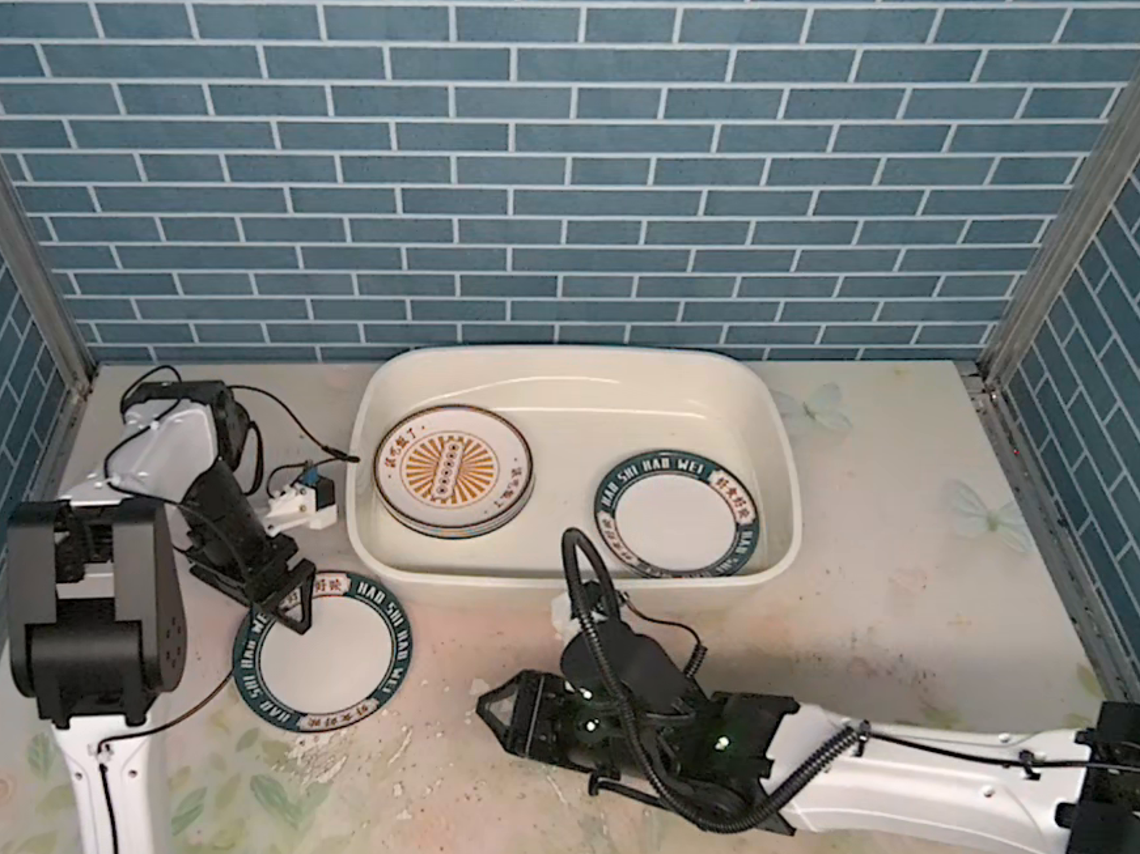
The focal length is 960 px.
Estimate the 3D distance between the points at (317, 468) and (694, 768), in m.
0.491
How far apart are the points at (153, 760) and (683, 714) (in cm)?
34.8
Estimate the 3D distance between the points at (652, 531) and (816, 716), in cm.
46.3
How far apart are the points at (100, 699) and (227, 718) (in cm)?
31.8
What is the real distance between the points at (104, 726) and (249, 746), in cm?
32.9
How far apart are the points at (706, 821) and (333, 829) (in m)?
0.400
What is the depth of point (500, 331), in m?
1.225
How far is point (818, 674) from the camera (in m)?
0.968
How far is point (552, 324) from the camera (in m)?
1.230
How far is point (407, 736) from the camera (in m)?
0.921
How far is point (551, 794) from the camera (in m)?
0.888
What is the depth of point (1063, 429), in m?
1.145
